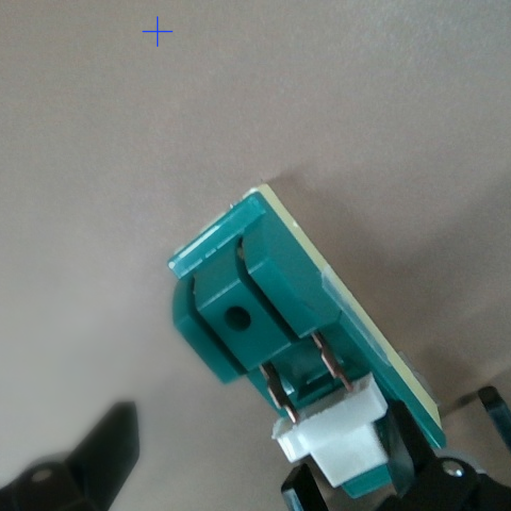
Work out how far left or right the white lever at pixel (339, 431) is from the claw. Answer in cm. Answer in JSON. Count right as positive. {"right_cm": 2.8}
